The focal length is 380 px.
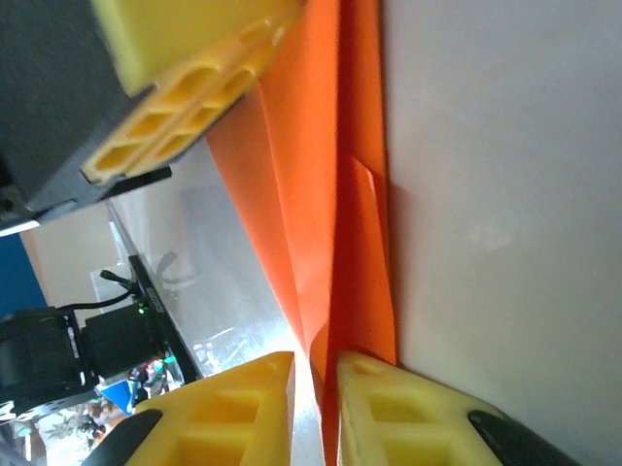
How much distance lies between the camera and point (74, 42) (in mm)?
59

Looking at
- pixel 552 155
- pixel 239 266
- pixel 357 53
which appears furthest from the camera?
pixel 239 266

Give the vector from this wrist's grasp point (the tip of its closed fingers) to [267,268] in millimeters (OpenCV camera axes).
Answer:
(-15, -22, 31)

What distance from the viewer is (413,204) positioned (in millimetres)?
68

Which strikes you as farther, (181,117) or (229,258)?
(229,258)

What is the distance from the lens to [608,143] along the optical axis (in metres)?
0.04

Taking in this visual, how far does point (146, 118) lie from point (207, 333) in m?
0.18

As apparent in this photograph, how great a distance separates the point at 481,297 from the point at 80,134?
7.1 cm

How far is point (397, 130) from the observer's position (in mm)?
66

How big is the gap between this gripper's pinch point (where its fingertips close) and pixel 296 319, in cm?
2.2

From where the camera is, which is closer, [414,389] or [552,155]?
[552,155]

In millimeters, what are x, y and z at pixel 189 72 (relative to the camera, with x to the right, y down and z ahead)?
(-21, -28, 66)

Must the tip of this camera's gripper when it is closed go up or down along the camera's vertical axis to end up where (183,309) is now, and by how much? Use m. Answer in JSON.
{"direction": "down", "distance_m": 0.023}

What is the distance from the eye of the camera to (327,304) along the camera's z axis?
0.08 meters

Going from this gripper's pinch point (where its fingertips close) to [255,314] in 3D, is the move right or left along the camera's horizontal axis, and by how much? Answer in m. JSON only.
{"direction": "left", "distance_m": 0.023}

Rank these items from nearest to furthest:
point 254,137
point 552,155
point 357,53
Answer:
point 552,155 → point 357,53 → point 254,137

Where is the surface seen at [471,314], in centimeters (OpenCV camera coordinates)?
(2.7, 1.3, 6.3)

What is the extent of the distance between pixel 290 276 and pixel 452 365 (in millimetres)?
55

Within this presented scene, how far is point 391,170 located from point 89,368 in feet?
1.22

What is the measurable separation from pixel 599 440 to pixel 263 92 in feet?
0.29

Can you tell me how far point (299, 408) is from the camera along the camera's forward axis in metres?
0.14

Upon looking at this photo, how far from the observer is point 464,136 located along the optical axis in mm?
56

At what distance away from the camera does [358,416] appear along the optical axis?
0.206 ft

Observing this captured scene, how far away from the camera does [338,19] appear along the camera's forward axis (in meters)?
0.07

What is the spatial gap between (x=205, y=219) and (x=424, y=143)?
133mm

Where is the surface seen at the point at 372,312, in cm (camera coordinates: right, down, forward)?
(1.4, 1.7, 8.1)
